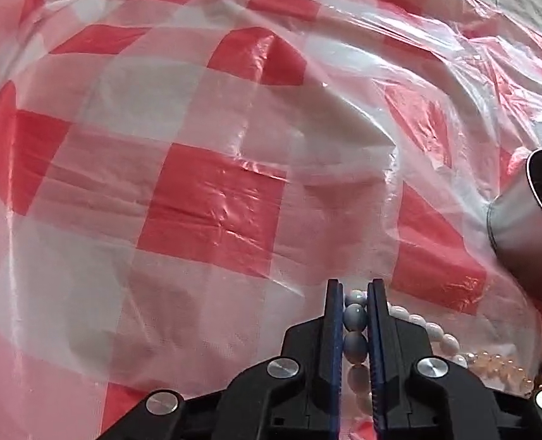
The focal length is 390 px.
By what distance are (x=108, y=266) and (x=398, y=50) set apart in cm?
25.6

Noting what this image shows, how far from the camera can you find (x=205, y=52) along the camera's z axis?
0.21 m

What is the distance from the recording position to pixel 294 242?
166mm

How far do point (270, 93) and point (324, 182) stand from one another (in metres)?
0.06

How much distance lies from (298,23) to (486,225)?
0.654 feet

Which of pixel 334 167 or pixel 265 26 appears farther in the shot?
pixel 265 26

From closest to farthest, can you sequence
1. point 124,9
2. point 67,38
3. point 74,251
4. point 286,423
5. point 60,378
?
point 286,423
point 60,378
point 74,251
point 67,38
point 124,9

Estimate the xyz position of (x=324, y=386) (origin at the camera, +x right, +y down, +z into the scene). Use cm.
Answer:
(1.0, 3.5, 7.7)

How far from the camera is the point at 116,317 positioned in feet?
0.47

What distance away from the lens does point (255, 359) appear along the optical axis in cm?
14.0

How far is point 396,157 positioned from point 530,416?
5.51 inches

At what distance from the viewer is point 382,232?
15.6 cm

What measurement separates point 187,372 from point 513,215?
7.66 inches

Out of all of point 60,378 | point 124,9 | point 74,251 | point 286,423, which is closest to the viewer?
point 286,423

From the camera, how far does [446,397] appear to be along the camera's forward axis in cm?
6.7

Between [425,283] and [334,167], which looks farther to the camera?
[334,167]

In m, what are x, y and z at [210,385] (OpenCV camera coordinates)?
(-0.024, 0.061, 0.134)

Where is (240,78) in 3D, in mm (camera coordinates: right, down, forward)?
(-19, -78, 208)

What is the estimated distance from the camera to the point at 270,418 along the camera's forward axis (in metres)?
0.07

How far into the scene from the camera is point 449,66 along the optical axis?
0.27 m

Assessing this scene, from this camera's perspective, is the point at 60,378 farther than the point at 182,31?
No

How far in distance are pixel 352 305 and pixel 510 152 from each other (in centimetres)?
23.4

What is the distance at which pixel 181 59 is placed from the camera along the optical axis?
0.680 feet
